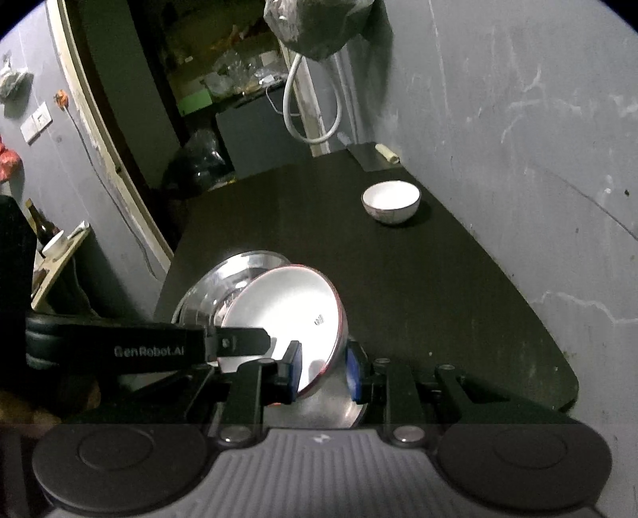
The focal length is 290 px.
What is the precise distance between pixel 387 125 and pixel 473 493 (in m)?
0.658

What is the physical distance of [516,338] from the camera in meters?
0.243

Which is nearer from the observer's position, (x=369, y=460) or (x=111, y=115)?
(x=369, y=460)

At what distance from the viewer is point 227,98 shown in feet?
5.690

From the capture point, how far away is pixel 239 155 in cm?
126.0

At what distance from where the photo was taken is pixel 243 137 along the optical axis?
1203 mm

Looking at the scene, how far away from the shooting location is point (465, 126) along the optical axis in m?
0.295

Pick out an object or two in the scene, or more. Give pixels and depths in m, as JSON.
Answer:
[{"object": "small white bowl", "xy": [391, 201], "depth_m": 0.426}, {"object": "pale cylinder", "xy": [388, 153], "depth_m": 0.586}]

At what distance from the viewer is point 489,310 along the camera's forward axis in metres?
0.277

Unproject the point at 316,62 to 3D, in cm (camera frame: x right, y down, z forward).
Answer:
(-2.1, -65.4, 73.7)

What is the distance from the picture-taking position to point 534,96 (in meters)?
0.166

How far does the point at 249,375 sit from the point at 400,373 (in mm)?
46

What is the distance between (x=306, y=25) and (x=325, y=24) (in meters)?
0.034

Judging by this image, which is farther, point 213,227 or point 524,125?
point 213,227

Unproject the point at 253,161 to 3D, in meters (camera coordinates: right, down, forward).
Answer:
(-0.324, -0.533, 1.290)

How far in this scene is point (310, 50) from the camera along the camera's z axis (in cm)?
46.7

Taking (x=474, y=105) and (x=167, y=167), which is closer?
(x=474, y=105)

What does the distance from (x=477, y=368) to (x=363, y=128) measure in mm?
736
